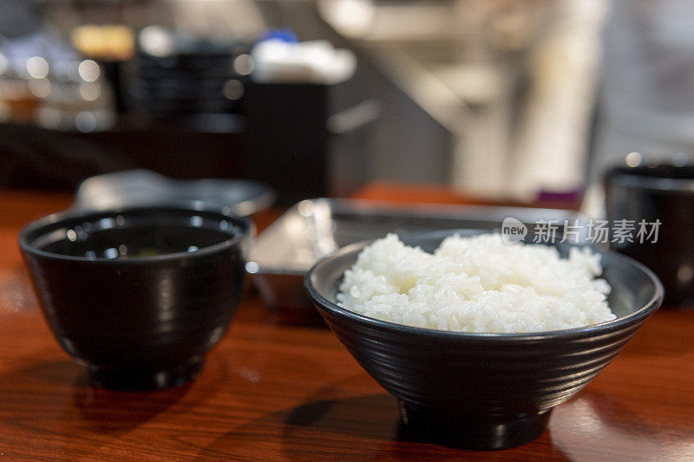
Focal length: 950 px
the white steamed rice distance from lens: 41 centimetres.
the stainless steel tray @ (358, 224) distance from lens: 67 centimetres.
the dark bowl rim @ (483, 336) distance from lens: 36 centimetres.
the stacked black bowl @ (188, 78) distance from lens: 95 centimetres.
